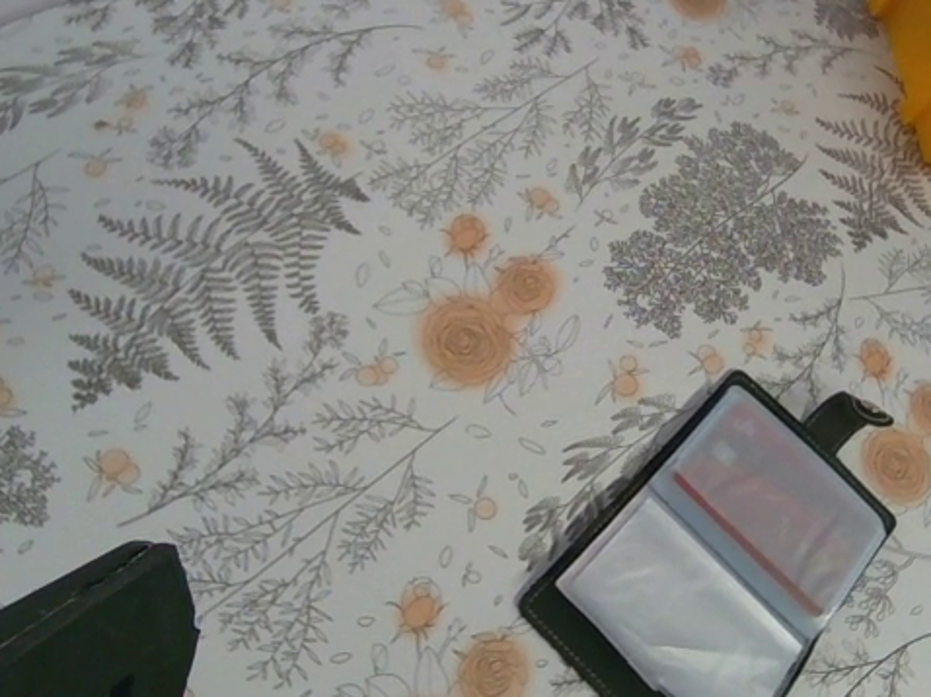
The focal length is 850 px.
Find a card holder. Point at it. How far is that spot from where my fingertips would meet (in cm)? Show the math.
Where the fingertips would meet: at (586, 590), depth ≈ 9.5 cm
Card holder: at (657, 678), depth ≈ 32.6 cm
Ahead = object depth - fingertip depth = 32.6 - 9.5 = 23.1 cm
Right of the fingertips ≈ 3.2 cm
Down from the fingertips ≈ 11.8 cm
Total distance = √(ahead² + right² + down²) = √(23.1² + 3.2² + 11.8²) = 26.1 cm
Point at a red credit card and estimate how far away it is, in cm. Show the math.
Position in the image: (774, 505)
Edges: (707, 432), (854, 574)
Span in the image = √((854 - 707)² + (574 - 432)²) = 204 px
Real span ≈ 8.8 cm
Distance = focal length × real span / span in the image = 850 × 8.8 / 204 = 36.7 cm
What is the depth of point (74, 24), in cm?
41.6
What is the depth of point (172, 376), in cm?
35.3
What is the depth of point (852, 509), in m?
0.385
